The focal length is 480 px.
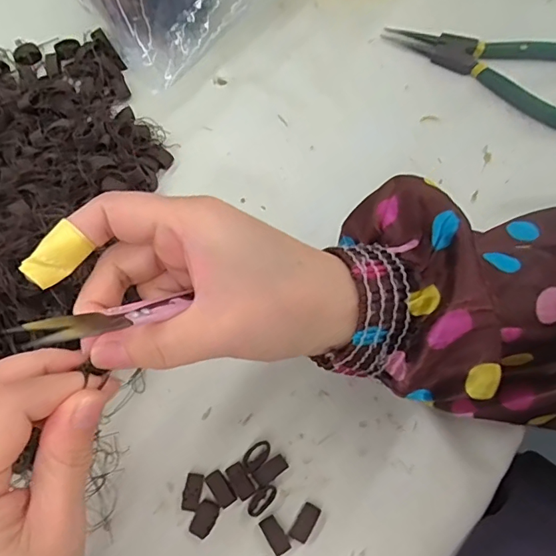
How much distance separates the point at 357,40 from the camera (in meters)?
0.415

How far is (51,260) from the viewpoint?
189 mm

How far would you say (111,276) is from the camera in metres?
0.203

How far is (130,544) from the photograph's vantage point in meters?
0.254

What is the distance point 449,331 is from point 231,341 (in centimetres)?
8.8

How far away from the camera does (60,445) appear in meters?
0.172

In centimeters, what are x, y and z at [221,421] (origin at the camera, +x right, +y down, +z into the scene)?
(-3.5, 8.9, 28.6)

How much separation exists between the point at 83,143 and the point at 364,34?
24.4 centimetres

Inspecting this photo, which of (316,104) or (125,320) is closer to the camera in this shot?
(125,320)

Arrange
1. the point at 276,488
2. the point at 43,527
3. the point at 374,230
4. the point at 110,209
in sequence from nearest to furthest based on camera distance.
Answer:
the point at 43,527, the point at 110,209, the point at 374,230, the point at 276,488

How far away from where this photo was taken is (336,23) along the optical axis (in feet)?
1.381

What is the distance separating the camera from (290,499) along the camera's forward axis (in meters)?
0.268

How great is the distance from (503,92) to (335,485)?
0.316 meters

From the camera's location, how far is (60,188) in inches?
11.99

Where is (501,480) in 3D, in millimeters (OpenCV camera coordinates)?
(130, 119, 275)

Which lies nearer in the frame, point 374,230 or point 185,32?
point 374,230

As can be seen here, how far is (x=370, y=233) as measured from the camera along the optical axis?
0.244 meters

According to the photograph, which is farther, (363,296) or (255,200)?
(255,200)

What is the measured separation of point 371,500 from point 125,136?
28.5cm

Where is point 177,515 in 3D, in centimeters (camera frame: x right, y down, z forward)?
(-5.8, 13.7, 26.2)

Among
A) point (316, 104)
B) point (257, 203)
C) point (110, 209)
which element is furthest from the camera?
point (316, 104)

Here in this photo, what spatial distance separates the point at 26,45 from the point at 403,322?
364 millimetres

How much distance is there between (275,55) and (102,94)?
13.8 cm
